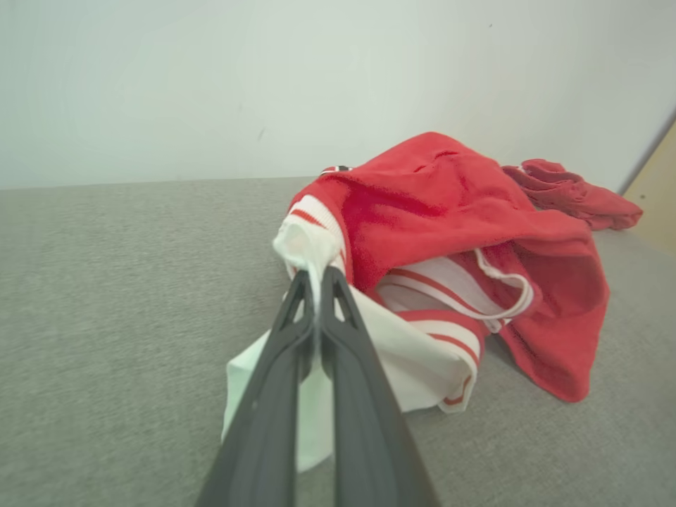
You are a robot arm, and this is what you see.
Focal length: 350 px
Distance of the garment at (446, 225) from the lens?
Close to 16 centimetres.
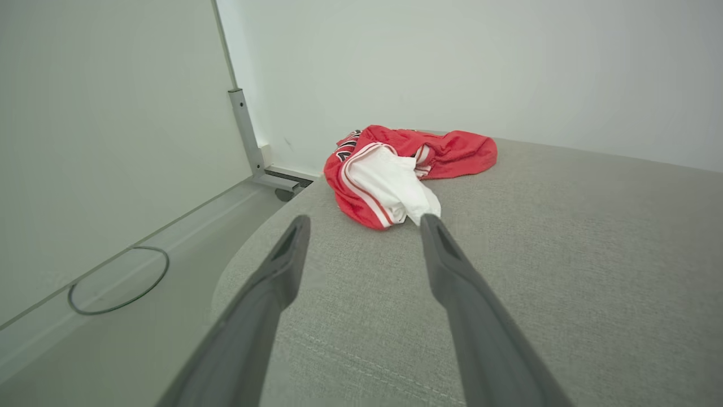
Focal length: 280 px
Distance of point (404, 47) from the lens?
Close to 67 centimetres.
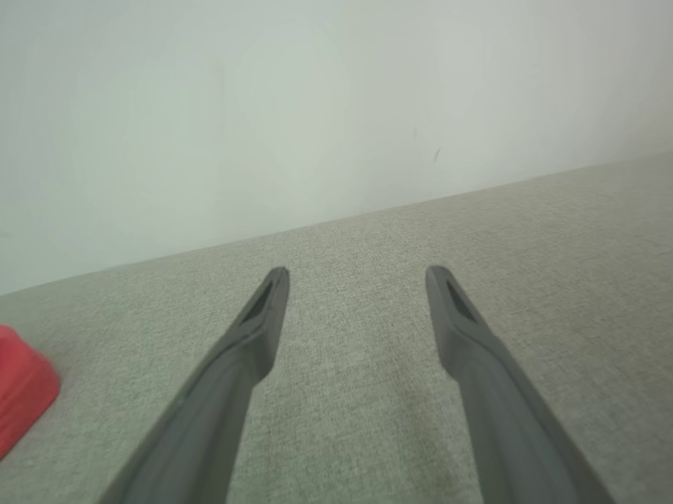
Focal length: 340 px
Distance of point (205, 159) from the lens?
Close to 44 centimetres.
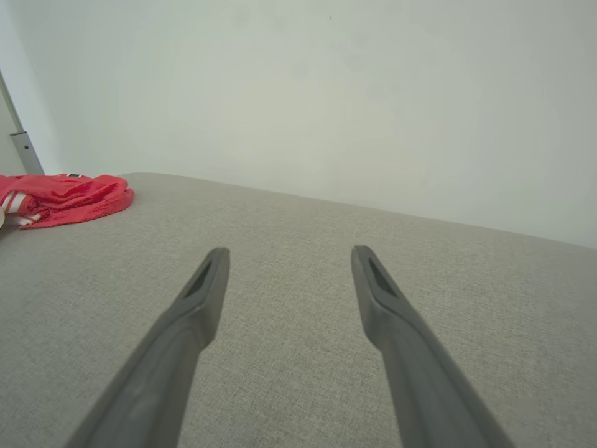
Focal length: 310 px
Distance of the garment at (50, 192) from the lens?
Close to 40 centimetres.
